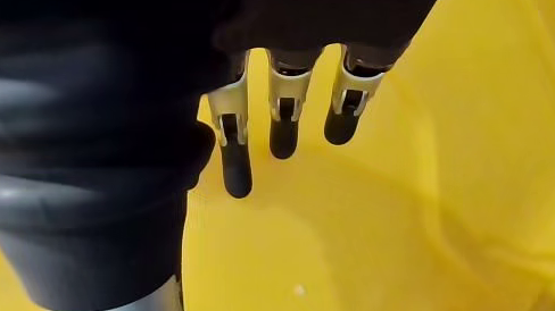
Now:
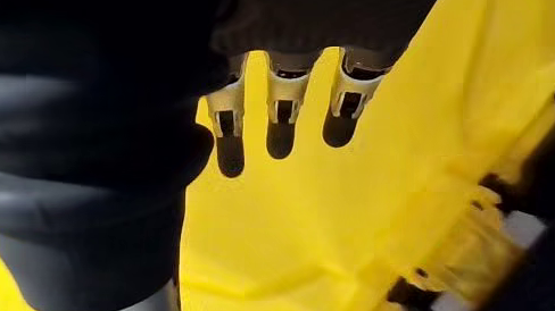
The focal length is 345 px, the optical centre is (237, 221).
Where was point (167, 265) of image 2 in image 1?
on the gripper
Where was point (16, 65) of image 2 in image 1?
on the gripper
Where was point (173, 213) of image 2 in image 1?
on the gripper
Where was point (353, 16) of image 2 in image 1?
on the gripper
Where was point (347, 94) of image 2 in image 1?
on the gripper
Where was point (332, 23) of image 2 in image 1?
on the gripper
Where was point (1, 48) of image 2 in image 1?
on the gripper
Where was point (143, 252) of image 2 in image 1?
on the gripper
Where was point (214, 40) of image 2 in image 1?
on the gripper
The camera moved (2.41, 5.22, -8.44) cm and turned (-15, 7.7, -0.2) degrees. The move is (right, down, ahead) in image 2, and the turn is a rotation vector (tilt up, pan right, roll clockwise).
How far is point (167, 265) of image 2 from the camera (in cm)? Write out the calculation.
In image 1: it moves with the camera, so can't triangulate
Depth by eye ≈ 6.8 cm
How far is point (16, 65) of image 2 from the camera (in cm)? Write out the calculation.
In image 1: it moves with the camera, so can't triangulate
Depth by eye ≈ 4.1 cm
